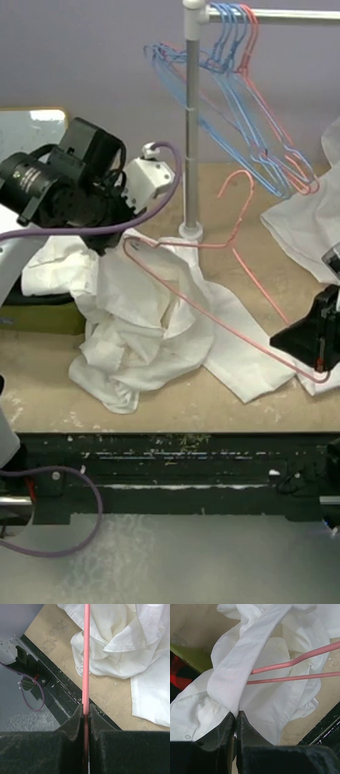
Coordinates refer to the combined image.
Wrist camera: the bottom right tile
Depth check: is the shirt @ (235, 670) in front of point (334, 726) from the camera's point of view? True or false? true
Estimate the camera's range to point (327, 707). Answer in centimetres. 43.9 cm
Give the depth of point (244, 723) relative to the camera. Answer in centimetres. 10.6 cm
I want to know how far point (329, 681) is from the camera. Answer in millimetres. 419 mm
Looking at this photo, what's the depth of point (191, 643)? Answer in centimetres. 42.4 cm
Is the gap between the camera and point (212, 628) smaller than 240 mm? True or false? false
